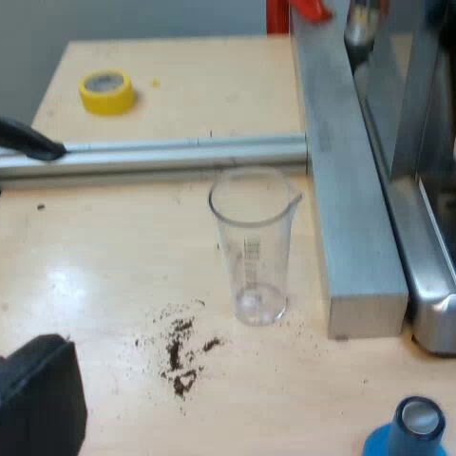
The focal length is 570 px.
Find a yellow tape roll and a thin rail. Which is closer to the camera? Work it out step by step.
Yellow tape roll: at (106, 91), depth ≈ 61.1 cm
Thin rail: at (164, 155), depth ≈ 53.1 cm
Depths: 53.1 < 61.1
Closer to the camera: thin rail
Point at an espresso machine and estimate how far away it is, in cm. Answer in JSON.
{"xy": [435, 285], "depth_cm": 37.3}
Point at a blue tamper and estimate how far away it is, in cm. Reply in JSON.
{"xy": [416, 425], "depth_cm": 29.3}
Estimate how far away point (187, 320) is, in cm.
42.8
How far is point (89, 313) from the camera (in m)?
0.438
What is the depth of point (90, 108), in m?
0.621
